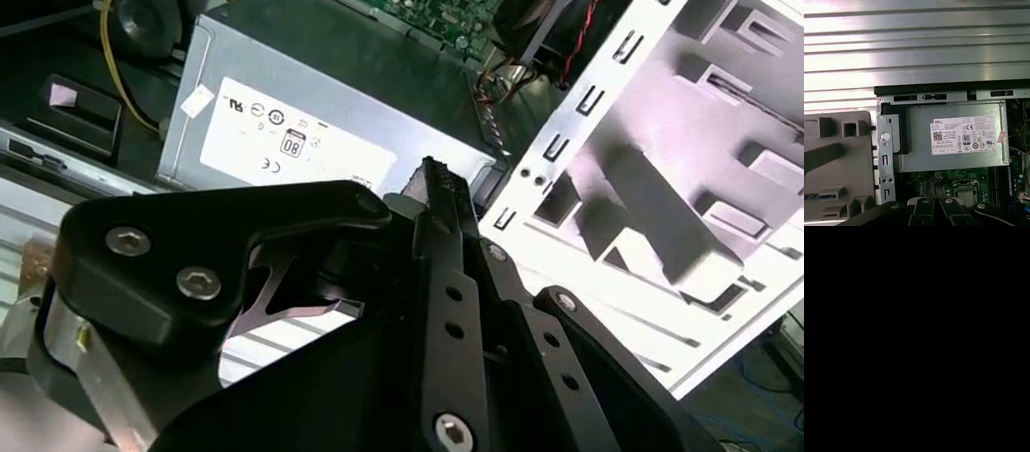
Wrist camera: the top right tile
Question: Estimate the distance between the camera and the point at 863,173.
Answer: 37.0 cm

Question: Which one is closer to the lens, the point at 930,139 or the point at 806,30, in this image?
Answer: the point at 930,139

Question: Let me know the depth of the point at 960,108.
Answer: 22.2 cm

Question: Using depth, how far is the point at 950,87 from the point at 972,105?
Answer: 3.6 cm

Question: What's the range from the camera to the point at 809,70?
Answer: 38.6 cm

